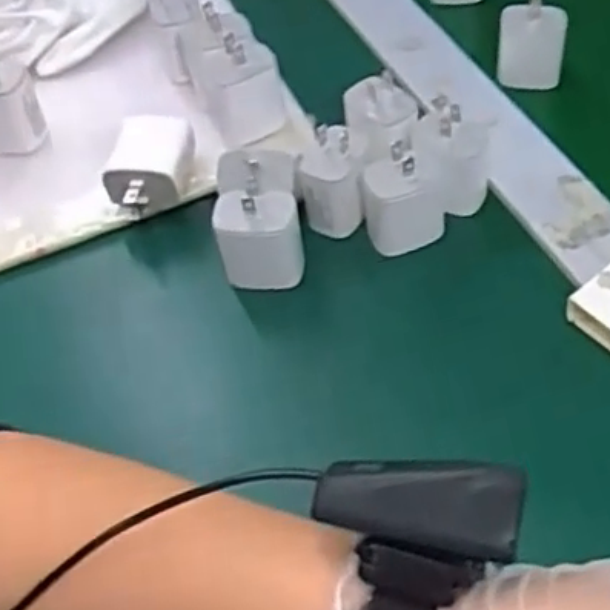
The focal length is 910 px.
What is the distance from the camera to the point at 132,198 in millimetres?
501

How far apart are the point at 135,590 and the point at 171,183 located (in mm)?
230

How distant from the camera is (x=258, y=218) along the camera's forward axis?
0.45 m

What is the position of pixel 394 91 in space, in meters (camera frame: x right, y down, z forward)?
(0.050, -0.120, 0.497)

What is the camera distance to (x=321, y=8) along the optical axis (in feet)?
2.39

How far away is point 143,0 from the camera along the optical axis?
1.955 ft

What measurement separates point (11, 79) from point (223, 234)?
17.3 cm

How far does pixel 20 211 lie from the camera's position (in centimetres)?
53.7

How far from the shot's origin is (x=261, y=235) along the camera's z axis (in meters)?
0.46

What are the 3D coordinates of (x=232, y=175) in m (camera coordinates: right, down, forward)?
(-0.037, -0.067, 0.471)

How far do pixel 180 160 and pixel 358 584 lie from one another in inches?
10.60

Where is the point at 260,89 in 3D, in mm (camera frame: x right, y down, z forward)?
(-26, -125, 523)

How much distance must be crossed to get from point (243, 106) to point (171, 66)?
3.13 inches

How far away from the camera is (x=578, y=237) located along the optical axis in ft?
1.61

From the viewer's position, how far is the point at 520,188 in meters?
0.52

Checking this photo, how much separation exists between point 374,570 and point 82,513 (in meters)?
0.12

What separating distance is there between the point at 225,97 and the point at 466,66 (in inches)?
6.85

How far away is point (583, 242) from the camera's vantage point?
48.7cm
